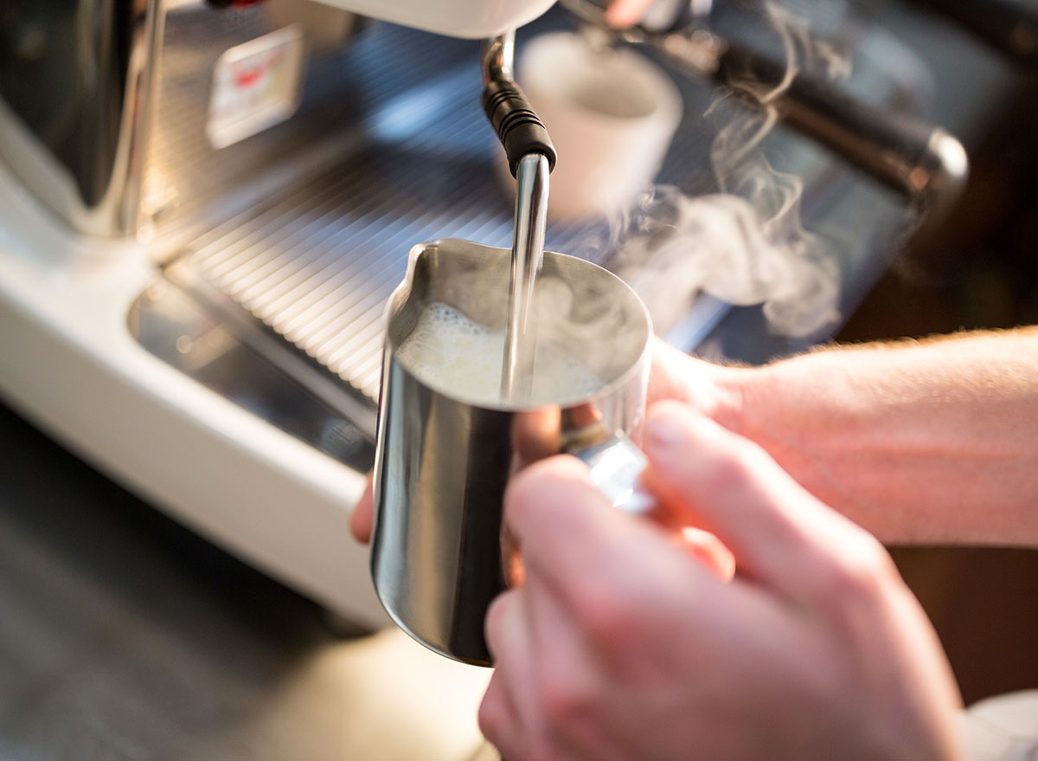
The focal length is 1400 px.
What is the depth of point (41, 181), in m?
0.633
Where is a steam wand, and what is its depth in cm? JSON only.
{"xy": [528, 203], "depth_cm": 41.0}
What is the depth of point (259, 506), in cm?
58.4
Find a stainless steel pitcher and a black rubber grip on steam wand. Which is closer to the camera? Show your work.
Stainless steel pitcher: pixel (483, 439), depth ≈ 38.3 cm
Black rubber grip on steam wand: pixel (515, 123), depth ≈ 42.6 cm
Compare the depths: 38.3 < 42.6
Answer: stainless steel pitcher
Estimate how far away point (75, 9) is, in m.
0.578
